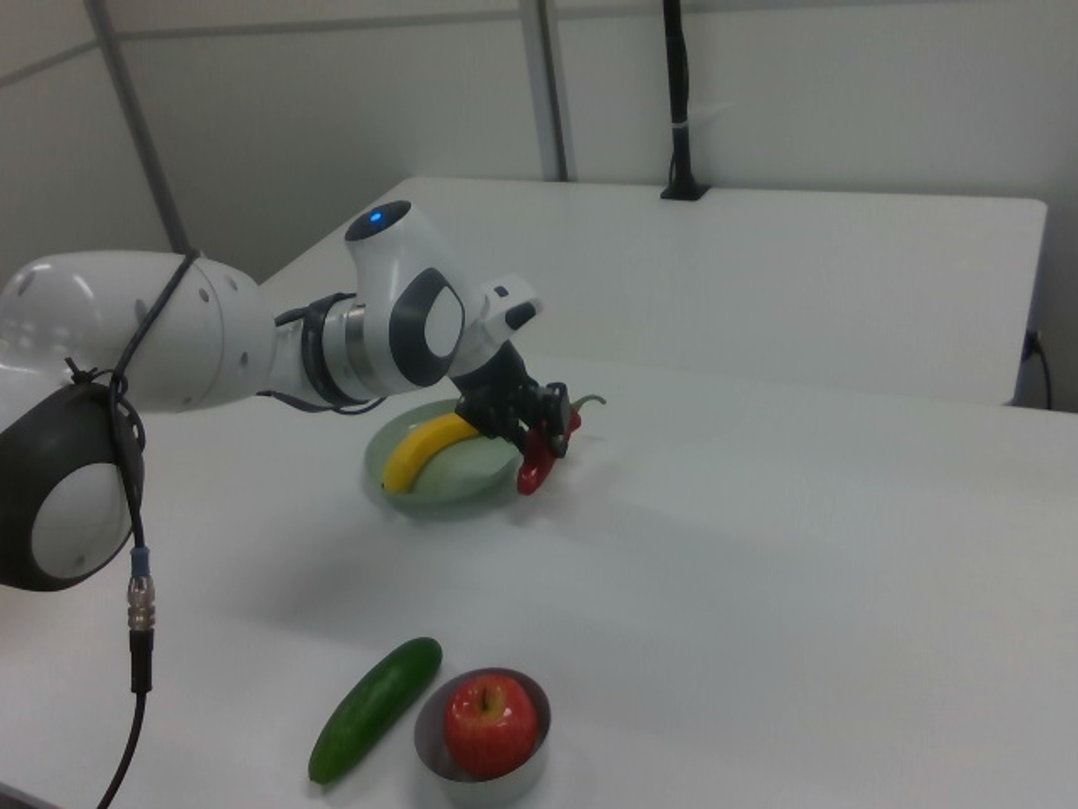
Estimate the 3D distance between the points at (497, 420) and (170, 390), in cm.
49.2
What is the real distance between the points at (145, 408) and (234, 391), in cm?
6.6
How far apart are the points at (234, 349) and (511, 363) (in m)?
0.40
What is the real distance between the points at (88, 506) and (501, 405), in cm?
58.6
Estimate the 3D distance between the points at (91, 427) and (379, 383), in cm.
35.9
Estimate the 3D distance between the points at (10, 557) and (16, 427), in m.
0.07
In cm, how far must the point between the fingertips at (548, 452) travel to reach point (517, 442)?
3.9
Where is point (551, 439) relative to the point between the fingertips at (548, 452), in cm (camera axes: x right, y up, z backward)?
0.3, 1.7, 4.1
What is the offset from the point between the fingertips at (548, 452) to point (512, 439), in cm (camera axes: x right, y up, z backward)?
-4.0, 1.6, 1.3
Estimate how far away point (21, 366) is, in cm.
60.2
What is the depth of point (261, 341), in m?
0.71
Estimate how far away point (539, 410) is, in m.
1.11
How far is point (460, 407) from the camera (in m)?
1.13
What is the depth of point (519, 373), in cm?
106.2
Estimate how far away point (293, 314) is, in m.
0.96
